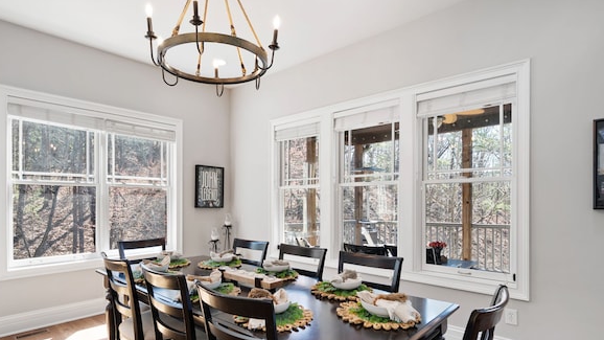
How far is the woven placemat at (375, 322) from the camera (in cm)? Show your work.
Edge pixels: (335, 308), (411, 328)
Real span ≈ 37.5 cm
Span in pixels = √((411 - 335)² + (328 - 308)²) = 79 px
Focal length ≈ 340 px
Distance from the camera = focal length · real span / span in pixels = 340 · 37.5 / 79 = 161.4 cm
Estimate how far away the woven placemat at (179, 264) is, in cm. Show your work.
Edge pixels: (169, 265), (191, 263)
Real span ≈ 18.7 cm
Span in pixels = √((191 - 169)² + (265 - 263)²) = 22 px
Distance from the camera = focal length · real span / span in pixels = 340 · 18.7 / 22 = 289.0 cm
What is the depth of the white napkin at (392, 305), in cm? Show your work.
Edge pixels: (357, 294), (420, 320)
Real span ≈ 32.1 cm
Span in pixels = √((420 - 357)² + (320 - 294)²) = 68 px
Distance from the camera = focal length · real span / span in pixels = 340 · 32.1 / 68 = 160.5 cm
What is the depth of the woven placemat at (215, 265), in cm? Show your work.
Edge pixels: (197, 264), (241, 263)
Real span ≈ 37.6 cm
Span in pixels = √((241 - 197)² + (264 - 263)²) = 44 px
Distance from the camera = focal length · real span / span in pixels = 340 · 37.6 / 44 = 290.5 cm
